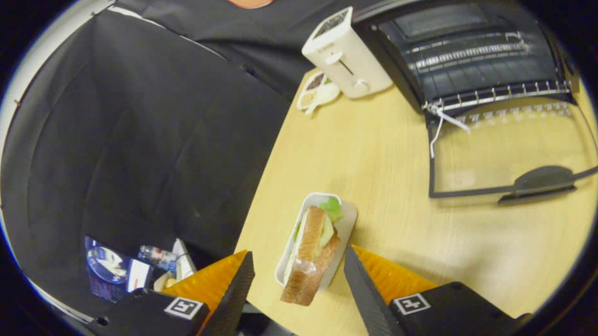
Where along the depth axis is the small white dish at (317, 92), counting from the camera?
Roughly 52 centimeters.
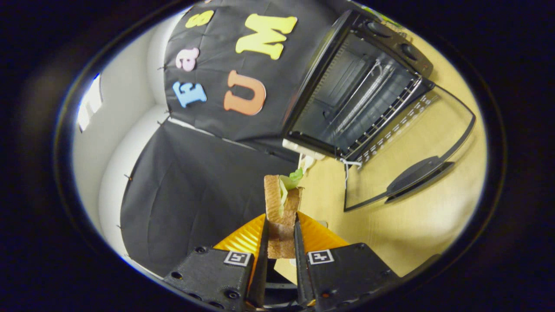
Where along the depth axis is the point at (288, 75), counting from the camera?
Roughly 58 centimeters.
